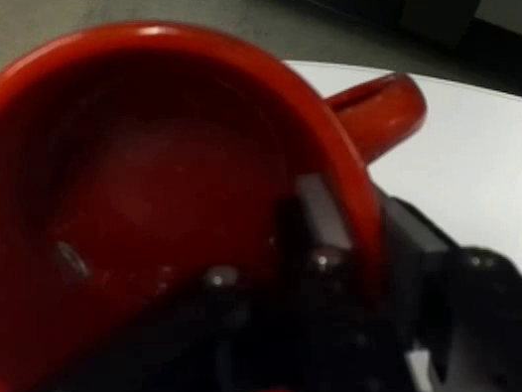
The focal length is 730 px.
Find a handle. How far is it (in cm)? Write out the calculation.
Location: (379, 107)
Edges: (365, 83), (401, 140)
Span in pixels = sqrt((401 - 365)**2 + (140 - 83)**2) = 67 px
True span ~ 1.8 cm
Distance = focal length * true span / span in pixels = 730 * 1.8 / 67 = 19.6 cm
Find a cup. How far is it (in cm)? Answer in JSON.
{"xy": [132, 145], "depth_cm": 20.1}
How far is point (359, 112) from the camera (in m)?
0.181
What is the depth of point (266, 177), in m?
0.201
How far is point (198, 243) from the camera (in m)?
0.208
